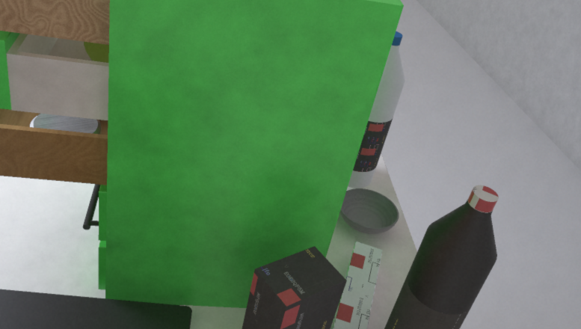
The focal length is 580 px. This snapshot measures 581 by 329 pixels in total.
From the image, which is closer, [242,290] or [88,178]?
[88,178]

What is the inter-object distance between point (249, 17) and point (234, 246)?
0.323 meters

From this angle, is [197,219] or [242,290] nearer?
[197,219]

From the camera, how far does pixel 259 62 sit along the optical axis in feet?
2.069

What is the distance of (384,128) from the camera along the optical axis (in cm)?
109.1

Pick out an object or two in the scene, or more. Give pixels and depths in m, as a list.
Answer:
- bowl (369, 211): 1.100 m
- bottle (446, 271): 0.682 m

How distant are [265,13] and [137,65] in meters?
0.147

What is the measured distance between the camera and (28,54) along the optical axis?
62.0 centimetres

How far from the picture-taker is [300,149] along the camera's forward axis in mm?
703

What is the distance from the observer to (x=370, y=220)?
3.544 feet

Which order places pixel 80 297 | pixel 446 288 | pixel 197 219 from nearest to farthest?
pixel 446 288, pixel 197 219, pixel 80 297

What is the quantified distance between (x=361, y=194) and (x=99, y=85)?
1.938 feet

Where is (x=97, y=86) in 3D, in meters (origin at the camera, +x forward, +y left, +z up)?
(0.645, 0.212, 0.086)

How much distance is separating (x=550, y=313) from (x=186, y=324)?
1.974m

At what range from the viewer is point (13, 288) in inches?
32.08

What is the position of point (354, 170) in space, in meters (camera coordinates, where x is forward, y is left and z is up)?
(1.136, -0.125, -0.012)

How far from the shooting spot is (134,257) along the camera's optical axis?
2.568 feet

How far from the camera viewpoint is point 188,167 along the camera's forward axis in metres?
0.704
